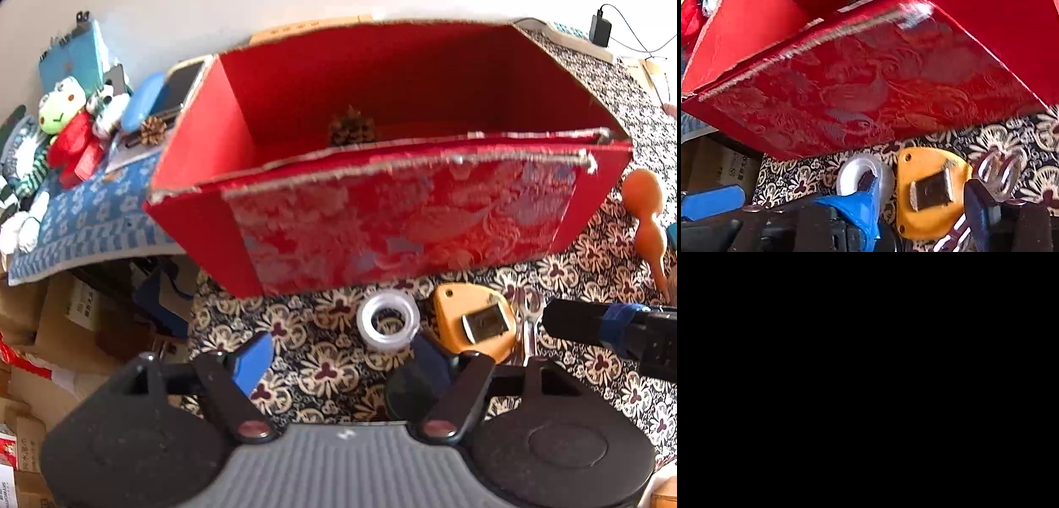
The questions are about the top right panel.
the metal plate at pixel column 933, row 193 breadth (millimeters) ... 20
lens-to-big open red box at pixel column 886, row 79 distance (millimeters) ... 208
